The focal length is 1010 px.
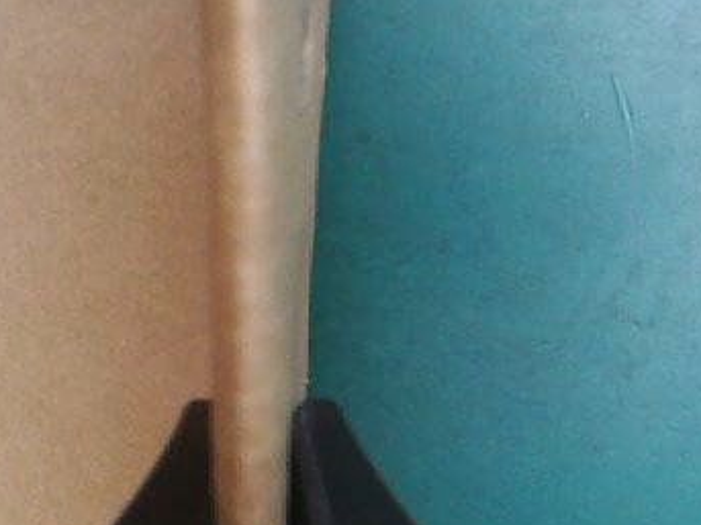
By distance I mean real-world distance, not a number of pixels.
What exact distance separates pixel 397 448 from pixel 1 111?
9.9 cm

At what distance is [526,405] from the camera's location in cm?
19.7

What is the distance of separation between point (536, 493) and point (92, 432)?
8.7cm

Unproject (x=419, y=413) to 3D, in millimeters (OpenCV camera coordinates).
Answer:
(13, 29, 199)

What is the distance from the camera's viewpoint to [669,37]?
6.81 inches

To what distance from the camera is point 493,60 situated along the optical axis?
0.177 metres

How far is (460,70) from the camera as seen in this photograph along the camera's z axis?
178 millimetres

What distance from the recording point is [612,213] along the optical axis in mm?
184

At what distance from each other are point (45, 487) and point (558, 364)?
4.05 inches

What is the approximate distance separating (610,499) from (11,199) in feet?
0.414

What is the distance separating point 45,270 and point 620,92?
108mm

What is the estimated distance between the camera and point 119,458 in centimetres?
19.7

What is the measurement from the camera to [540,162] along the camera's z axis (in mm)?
182

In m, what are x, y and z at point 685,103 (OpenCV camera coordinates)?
(0.056, -0.027, 0.176)

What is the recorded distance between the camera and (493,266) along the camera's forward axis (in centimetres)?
18.9

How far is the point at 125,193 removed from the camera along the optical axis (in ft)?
0.590

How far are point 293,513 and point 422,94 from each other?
0.326 ft

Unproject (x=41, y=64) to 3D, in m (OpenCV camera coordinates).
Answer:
(-0.055, -0.035, 0.173)
